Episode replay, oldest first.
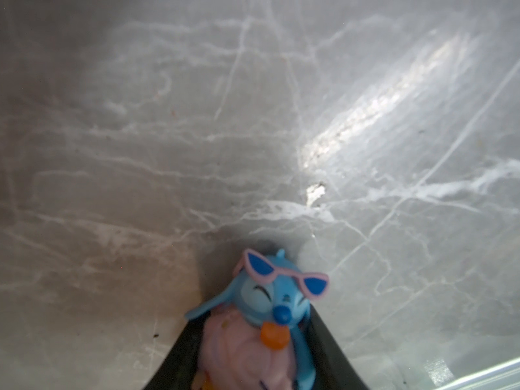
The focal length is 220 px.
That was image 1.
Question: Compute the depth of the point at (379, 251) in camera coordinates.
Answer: 90 mm

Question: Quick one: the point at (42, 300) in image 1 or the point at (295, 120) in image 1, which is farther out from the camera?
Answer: the point at (42, 300) in image 1

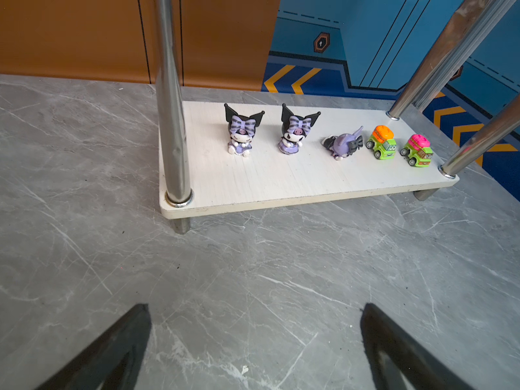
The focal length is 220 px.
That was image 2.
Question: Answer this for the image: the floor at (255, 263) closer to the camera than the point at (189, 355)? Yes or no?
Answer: no

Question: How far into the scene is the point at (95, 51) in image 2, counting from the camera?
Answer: 428 mm

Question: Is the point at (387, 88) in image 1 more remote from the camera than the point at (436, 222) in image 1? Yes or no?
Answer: no

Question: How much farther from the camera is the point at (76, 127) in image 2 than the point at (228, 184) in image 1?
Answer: 284 mm

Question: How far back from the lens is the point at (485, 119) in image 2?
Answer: 639 mm

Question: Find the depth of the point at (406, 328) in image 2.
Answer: 286 mm

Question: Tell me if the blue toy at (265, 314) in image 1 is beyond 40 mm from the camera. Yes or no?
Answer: yes

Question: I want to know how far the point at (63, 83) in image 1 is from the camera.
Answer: 52 mm

